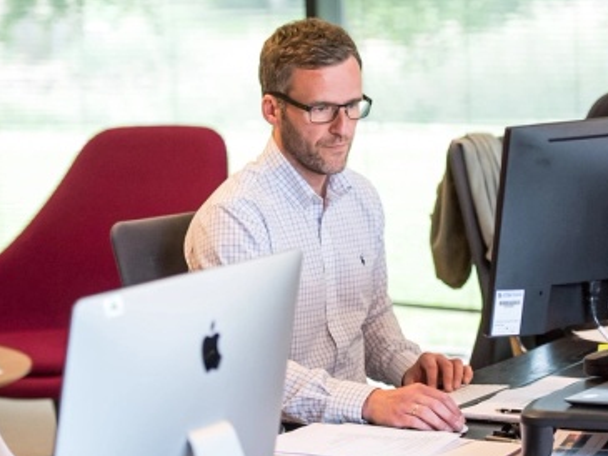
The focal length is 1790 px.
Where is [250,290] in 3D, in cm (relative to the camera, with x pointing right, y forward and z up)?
(-5, 183, -6)

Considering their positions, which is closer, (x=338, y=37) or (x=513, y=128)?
(x=513, y=128)

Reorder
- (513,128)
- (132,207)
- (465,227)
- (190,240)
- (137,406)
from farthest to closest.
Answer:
(132,207)
(465,227)
(190,240)
(513,128)
(137,406)

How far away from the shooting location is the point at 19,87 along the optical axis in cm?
698

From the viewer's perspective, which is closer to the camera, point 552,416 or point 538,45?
point 552,416

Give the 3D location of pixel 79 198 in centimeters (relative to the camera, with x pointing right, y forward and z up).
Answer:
(-70, 557, 9)

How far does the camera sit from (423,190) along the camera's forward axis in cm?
617

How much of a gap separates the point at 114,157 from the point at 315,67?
2.39 meters

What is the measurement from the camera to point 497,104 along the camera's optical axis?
19.8 feet

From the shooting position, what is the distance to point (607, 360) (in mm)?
2938

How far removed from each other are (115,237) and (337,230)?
45 centimetres

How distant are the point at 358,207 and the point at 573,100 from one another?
2.62 meters

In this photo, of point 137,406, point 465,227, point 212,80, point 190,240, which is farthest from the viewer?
point 212,80

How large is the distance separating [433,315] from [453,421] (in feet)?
11.2

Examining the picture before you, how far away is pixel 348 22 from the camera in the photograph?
20.7ft

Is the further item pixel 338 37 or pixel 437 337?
pixel 437 337

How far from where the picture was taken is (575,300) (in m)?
2.48

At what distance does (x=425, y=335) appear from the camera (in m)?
6.23

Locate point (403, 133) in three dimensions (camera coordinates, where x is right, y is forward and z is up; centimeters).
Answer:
(35, 622, 33)

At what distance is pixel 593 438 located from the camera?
254 cm

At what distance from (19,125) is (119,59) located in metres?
0.54

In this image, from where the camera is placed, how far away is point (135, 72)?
673 centimetres

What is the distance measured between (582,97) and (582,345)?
2.56 meters
